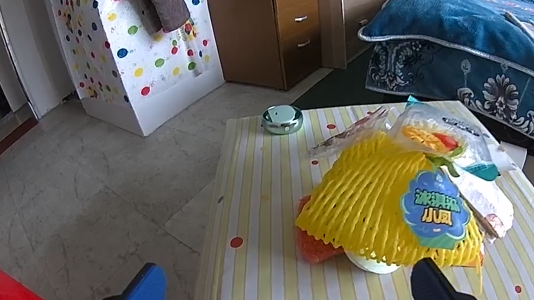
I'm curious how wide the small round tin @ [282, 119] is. I'd say 67 mm.
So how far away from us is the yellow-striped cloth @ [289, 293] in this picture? It's 283 mm away.
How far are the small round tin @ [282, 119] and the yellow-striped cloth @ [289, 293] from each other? 291 mm
